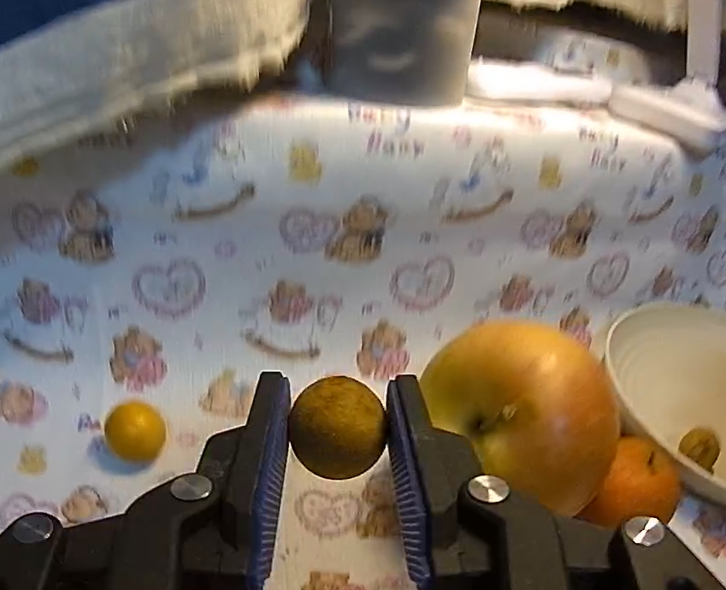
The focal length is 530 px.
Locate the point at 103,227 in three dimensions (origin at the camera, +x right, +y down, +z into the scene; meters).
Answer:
(-0.120, -0.030, 0.221)

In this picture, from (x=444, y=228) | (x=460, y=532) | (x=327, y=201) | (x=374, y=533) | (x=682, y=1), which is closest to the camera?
(x=460, y=532)

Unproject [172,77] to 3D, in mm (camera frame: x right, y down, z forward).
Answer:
(-72, -82, 177)

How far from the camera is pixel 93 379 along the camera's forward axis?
24.6cm

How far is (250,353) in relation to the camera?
271mm

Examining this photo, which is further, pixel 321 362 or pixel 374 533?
pixel 321 362

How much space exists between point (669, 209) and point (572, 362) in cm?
20.3

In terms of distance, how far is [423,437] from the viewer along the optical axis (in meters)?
0.10

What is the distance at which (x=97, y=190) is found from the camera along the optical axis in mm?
211

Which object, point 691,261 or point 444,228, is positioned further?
point 691,261

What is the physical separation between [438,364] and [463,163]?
0.349ft

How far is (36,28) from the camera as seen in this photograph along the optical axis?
0.14 metres

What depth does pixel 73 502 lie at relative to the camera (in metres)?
0.19

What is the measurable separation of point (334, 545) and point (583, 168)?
0.23 m

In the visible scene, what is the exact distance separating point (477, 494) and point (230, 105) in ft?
0.65

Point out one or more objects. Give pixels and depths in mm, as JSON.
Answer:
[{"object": "brown-green round fruit", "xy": [339, 428], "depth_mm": 114}]

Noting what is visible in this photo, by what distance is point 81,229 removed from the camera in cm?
21.9

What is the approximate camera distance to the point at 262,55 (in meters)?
0.20
